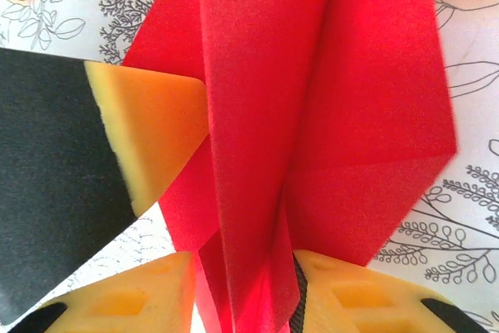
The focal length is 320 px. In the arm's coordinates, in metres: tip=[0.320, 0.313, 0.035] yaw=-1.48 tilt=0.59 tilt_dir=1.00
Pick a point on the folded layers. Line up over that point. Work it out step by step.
Folded layers: pixel (301, 68)
Where the gripper would land: (241, 264)
Error right in the picture ≈ 0.016 m
Error up in the picture ≈ 0.056 m
Picture right, in the arm's axes = (cos(yaw), sin(yaw)) = (cos(-1.48), sin(-1.48)) = (0.091, -0.996)
Picture up, in the arm's axes = (-sin(yaw), cos(yaw)) = (0.996, 0.091)
Move = error right × picture right + error up × picture up = 0.016 × (0.091, -0.996) + 0.056 × (0.996, 0.091) = (0.057, -0.011) m
Target = tip + move = (0.320, 0.313) + (0.057, -0.011) = (0.377, 0.302) m
Length of the move = √(0.057² + (-0.011)²) = 0.058 m
Lined up already (within 0.02 m)? 0.058 ≥ 0.02, so no
